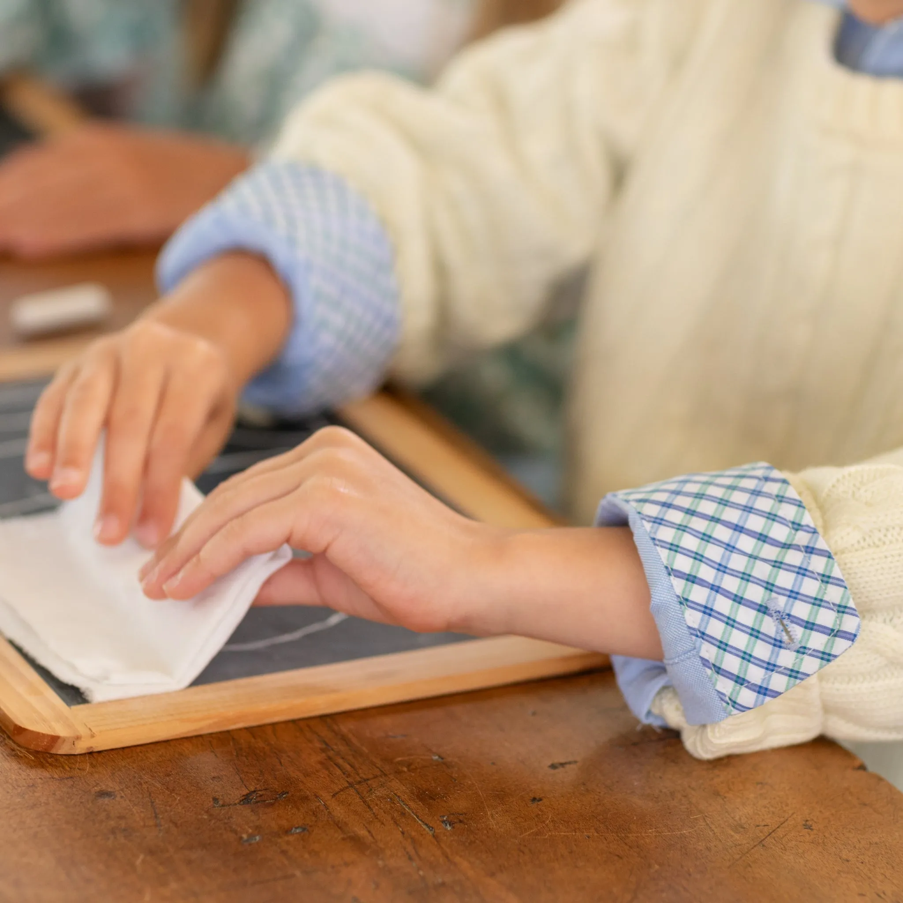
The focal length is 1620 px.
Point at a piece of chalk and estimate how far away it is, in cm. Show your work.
Pixel: (61, 309)
Edge pixels: (9, 320), (112, 298)
Span in the image = sqrt((112 - 9)^2 + (320 - 298)^2) = 105 px
Actual span: about 4.8 cm
Depth = focal length * actual span / span in the image = 1620 * 4.8 / 105 = 74.1 cm
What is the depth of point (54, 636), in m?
0.491
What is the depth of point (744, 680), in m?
0.466
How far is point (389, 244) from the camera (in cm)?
69.2
